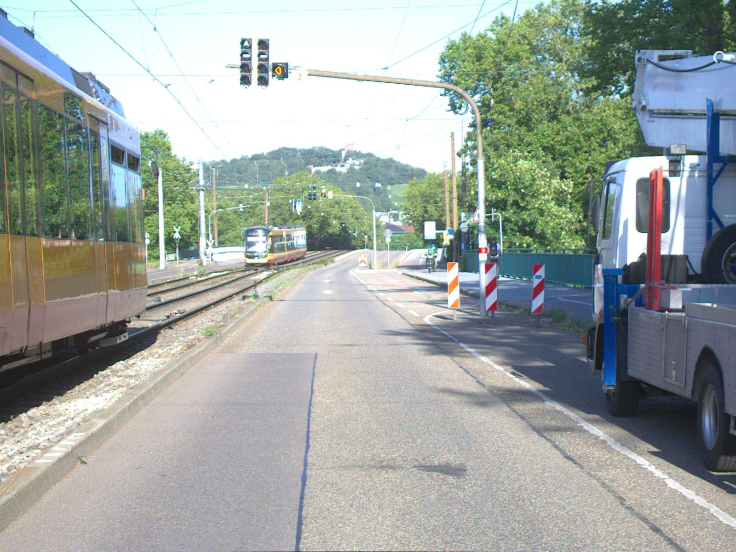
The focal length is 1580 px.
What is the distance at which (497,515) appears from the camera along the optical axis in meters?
9.23

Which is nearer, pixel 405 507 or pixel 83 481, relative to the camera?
pixel 405 507

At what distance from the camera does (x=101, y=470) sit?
35.7 ft

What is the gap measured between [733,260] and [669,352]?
5.36 feet

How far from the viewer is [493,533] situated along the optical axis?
8.74 meters

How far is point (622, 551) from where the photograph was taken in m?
8.12

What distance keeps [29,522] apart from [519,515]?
9.21 feet

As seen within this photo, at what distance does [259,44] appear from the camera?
1422 inches

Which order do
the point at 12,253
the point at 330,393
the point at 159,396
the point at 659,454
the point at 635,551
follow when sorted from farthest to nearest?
the point at 330,393 → the point at 159,396 → the point at 12,253 → the point at 659,454 → the point at 635,551

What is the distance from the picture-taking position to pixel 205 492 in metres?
9.91

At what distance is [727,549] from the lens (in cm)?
821

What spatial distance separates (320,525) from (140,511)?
1197 mm

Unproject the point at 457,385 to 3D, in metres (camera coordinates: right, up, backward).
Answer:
(1.00, -1.23, -17.77)

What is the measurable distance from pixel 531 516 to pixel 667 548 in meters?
1.02

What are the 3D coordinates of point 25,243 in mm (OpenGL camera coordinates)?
(-3045, 292, -13975)

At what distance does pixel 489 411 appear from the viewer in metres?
15.1

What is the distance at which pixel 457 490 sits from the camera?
10.1 meters

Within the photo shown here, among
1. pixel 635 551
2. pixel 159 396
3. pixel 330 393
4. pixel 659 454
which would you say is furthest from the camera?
pixel 330 393

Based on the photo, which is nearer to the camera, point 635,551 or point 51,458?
point 635,551

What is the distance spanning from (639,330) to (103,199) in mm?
7358

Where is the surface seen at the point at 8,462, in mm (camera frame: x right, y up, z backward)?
(-2410, -1240, -10542)

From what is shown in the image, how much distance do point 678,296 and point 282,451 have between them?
353cm

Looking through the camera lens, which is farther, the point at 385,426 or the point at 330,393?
the point at 330,393
